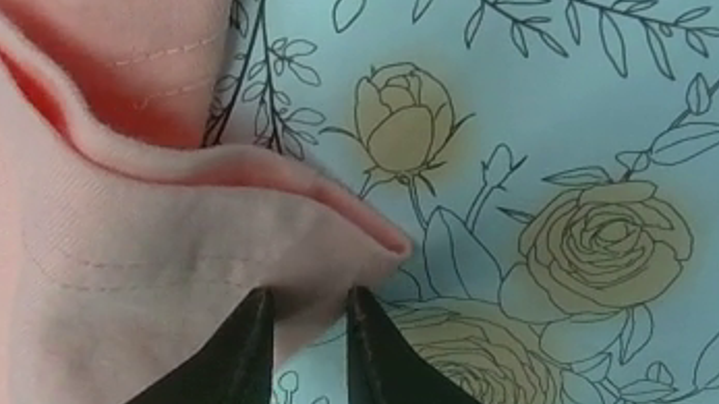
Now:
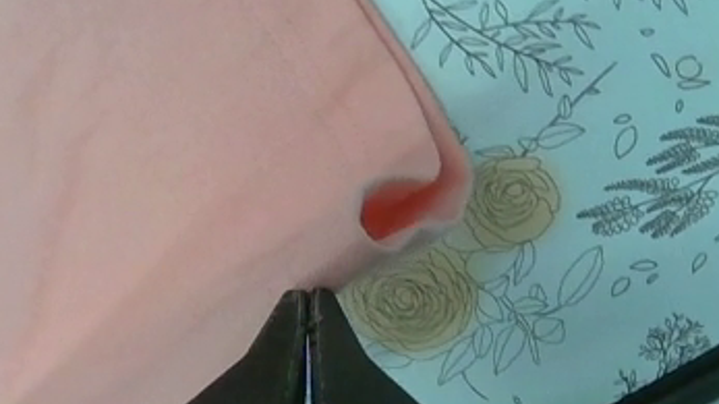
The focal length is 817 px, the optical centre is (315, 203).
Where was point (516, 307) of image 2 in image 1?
[626, 393]
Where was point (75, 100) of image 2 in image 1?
out of view
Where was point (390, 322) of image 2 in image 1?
out of view
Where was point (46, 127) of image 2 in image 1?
out of view
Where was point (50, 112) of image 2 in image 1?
out of view
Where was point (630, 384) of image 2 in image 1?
out of view
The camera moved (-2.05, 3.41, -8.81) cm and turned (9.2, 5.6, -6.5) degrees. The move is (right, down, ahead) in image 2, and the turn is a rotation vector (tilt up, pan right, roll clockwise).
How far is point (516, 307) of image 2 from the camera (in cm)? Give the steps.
In image 1: (626, 393)
Lens distortion: small
Corrected for the turn = (626, 393) rotated by (-9.2, -5.6, 6.5) degrees = (521, 560)
Disparity in y = 560 - 307 = 253 px
Pixels from centre = 560 - 203 = 357 px
Depth = (focal length · move down - pixels from centre · move ahead) / disparity = (817 · 3.41 - 357 · (-8.81)) / 253 = (2785.97 - (-3145.17)) / 253 = 5931.14 / 253 = 23.4 cm
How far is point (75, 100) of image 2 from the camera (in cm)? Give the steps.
In image 1: out of view, so can't triangulate
Depth by eye ≈ 23.3 cm
